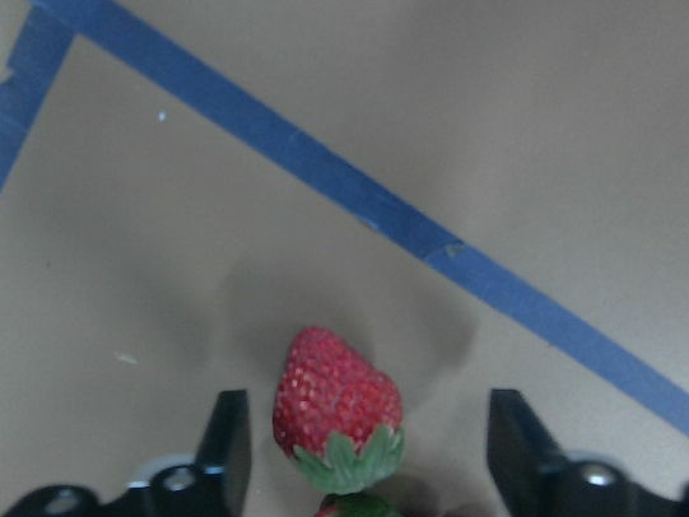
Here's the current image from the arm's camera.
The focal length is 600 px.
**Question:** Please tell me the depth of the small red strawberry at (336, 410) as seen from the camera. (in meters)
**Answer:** 0.140 m.

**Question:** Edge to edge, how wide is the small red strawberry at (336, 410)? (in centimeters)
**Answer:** 3.7 cm.

